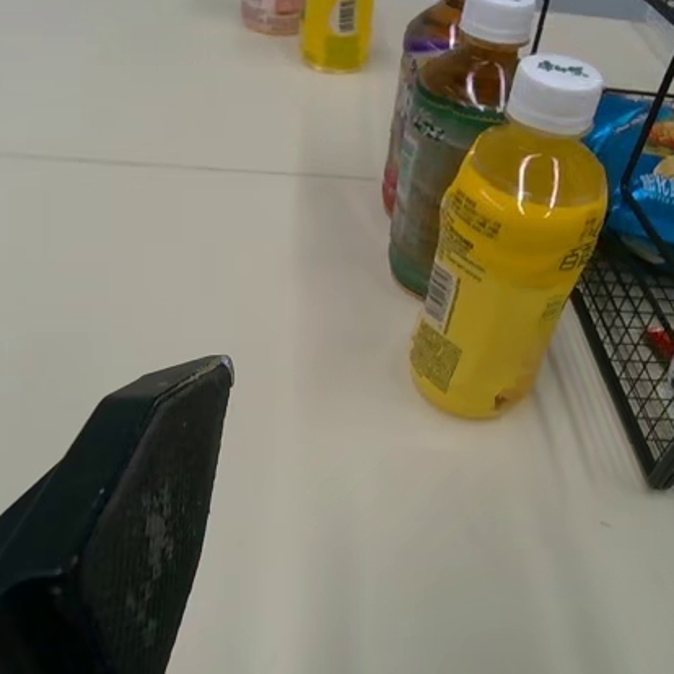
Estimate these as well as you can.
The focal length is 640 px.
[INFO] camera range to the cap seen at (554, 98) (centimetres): 21.3
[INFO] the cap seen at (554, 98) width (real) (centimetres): 3.0
